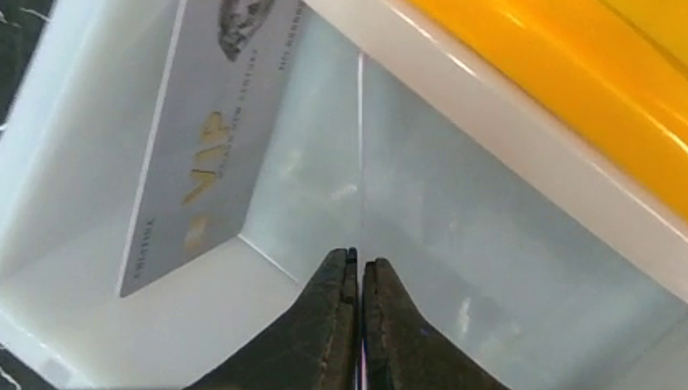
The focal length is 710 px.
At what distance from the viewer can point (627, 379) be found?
198 mm

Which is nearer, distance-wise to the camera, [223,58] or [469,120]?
[469,120]

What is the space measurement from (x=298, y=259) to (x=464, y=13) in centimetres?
13.1

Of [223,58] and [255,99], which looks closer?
[223,58]

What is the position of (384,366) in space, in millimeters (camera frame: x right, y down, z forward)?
(5, 21, 86)

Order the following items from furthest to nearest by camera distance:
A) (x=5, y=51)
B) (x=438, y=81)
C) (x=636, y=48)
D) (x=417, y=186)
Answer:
(x=5, y=51) > (x=417, y=186) > (x=636, y=48) > (x=438, y=81)

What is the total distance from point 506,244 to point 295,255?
0.07 metres

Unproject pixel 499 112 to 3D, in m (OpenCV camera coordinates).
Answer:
(0.025, -0.013, 0.111)

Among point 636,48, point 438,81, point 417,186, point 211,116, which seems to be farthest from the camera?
point 417,186

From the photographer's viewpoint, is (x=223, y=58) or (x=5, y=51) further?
(x=5, y=51)

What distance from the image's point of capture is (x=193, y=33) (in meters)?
0.15

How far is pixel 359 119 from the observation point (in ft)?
0.66

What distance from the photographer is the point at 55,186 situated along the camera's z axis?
15.8 centimetres

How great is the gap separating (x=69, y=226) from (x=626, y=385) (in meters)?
0.15

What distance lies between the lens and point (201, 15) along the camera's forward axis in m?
0.15

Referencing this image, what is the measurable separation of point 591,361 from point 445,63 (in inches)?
5.11

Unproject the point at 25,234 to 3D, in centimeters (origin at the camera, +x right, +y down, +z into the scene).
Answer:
(-7.2, 0.9, 16.3)

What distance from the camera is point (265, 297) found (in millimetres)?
214

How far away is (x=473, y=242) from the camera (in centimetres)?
20.4

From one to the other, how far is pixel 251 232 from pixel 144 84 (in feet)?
0.27

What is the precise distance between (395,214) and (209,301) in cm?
5.8

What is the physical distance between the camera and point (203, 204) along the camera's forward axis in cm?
19.5

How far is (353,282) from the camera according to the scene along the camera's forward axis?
12.5 cm
